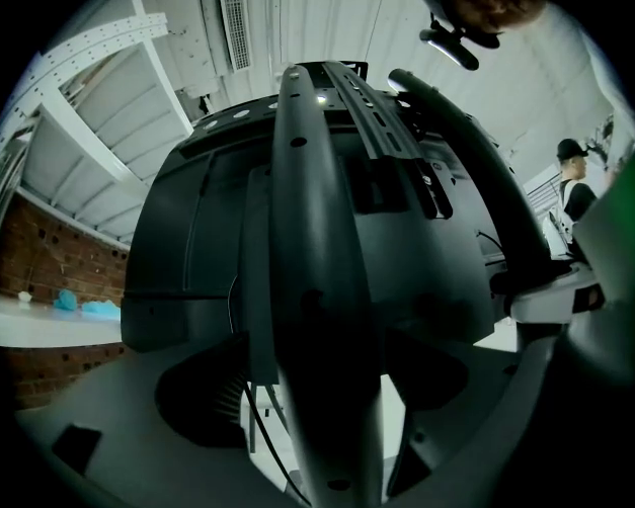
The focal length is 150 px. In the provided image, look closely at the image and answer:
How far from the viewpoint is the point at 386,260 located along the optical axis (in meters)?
0.16

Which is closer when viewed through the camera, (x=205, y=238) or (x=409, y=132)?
(x=409, y=132)

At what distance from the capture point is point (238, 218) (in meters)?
0.21

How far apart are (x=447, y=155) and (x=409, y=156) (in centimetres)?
24.3

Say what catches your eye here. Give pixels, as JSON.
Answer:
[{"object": "brick wall", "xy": [42, 264]}]

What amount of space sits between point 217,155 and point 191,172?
73mm

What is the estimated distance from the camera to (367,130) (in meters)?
0.15

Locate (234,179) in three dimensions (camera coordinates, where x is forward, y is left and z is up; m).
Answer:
(0.242, 0.151, 0.135)

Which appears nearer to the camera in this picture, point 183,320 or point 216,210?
point 183,320

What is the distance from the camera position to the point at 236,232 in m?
0.21

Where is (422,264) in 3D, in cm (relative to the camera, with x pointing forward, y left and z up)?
(15.5, -12.2, -1.2)

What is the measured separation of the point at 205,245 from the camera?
0.676 feet

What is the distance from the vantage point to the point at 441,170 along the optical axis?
0.644 feet

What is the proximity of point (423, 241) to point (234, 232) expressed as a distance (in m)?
0.26

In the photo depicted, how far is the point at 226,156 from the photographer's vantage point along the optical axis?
0.891 feet

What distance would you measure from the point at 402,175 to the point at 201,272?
0.33 meters

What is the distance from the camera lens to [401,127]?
0.15 metres
